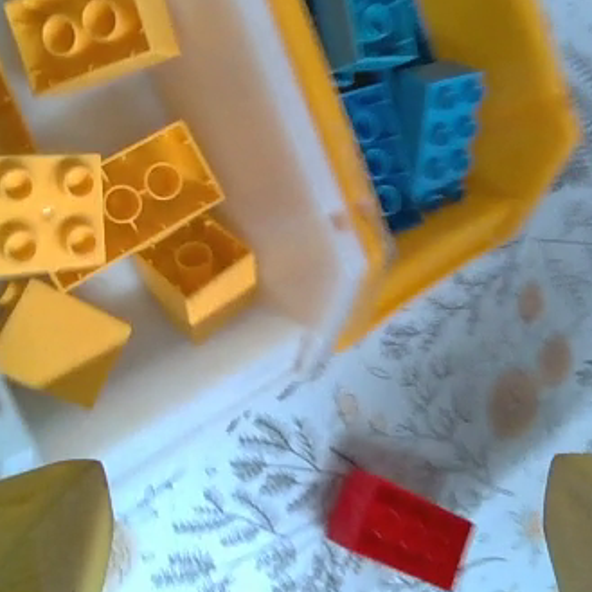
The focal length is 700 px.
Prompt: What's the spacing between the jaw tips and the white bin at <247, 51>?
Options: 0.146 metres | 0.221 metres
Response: 0.146 metres

